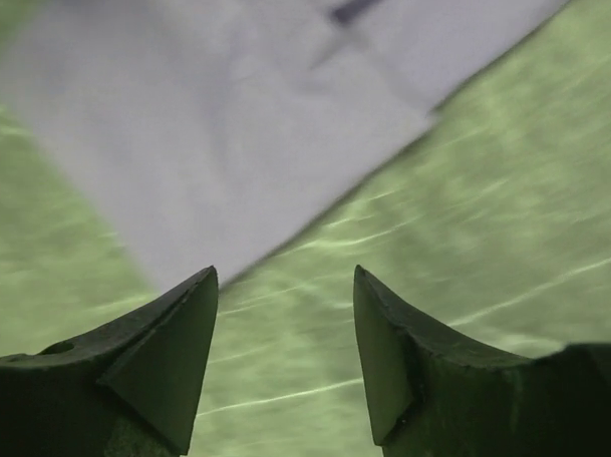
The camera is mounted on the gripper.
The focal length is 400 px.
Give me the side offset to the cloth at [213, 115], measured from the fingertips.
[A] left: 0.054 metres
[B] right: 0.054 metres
[A]
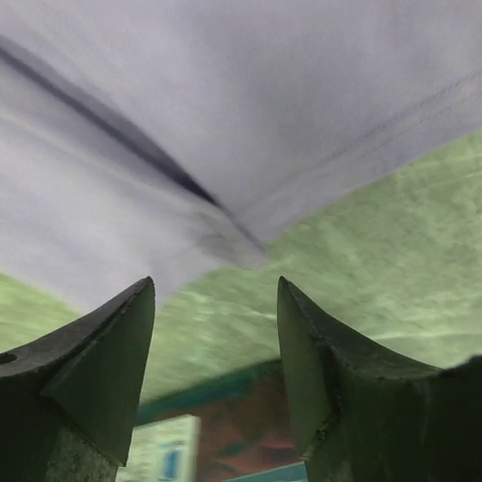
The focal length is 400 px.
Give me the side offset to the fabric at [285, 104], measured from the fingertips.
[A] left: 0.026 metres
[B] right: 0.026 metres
[B]
